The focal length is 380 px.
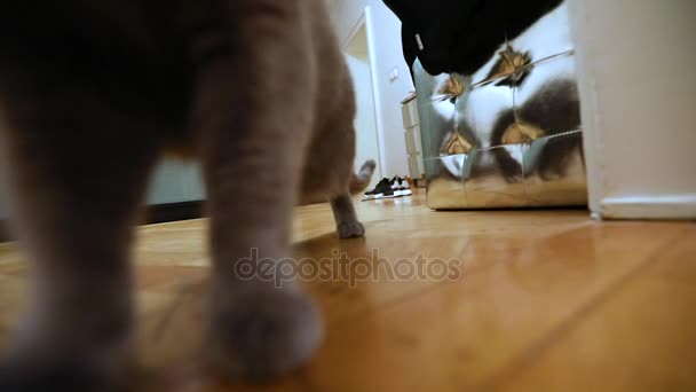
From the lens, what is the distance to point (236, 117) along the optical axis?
37cm

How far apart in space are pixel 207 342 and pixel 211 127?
0.21 meters

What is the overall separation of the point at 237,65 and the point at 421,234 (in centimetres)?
90

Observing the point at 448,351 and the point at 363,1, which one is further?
the point at 363,1

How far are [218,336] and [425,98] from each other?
5.45 ft

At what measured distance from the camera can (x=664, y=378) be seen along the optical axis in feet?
1.03

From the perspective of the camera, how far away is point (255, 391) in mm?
335

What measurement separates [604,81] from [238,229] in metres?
1.03

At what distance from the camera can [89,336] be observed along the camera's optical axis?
0.33 metres

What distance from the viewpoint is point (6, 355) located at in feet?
1.09

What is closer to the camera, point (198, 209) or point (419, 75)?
point (419, 75)

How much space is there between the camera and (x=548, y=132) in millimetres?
1336

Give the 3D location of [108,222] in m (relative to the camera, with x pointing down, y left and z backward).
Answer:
(0.03, 0.24, -0.39)

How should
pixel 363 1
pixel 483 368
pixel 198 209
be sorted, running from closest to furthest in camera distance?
pixel 483 368, pixel 198 209, pixel 363 1

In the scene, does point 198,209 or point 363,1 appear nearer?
point 198,209

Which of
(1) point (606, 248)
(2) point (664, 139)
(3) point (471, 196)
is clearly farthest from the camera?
(3) point (471, 196)

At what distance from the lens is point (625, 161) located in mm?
970

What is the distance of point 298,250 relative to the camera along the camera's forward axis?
3.69 feet

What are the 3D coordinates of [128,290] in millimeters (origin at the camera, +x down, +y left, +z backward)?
(96, 224, -386)

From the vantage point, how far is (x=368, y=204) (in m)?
2.89

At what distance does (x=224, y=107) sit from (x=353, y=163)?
31.4 inches

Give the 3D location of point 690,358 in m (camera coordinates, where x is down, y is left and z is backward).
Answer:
(0.15, -0.31, -0.34)

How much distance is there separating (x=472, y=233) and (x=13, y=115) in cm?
102
